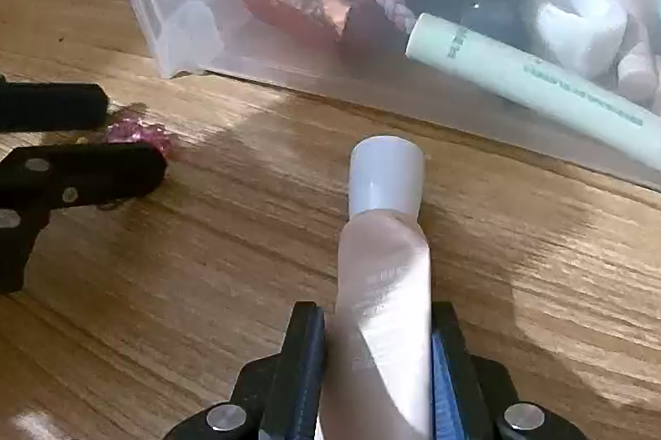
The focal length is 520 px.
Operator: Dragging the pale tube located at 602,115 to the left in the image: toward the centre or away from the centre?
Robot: toward the centre
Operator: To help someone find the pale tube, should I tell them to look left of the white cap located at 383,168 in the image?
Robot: no
